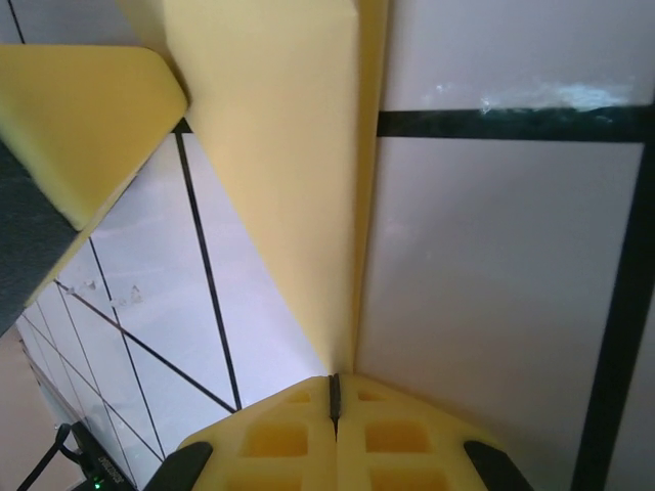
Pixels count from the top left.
What's the z-distance of pixel (x=167, y=346) from the camera? Measure in millimetres. Leave out the unit.
168
distance camera pixel (x=433, y=181)
Measure in millimetres. Leave out the unit.
63
Is pixel (x=544, y=62) or pixel (x=181, y=45) the nearer one?
pixel (x=544, y=62)
What's the camera depth reading for pixel (x=200, y=52)? Measure in millimetres. Leave out the unit.
86
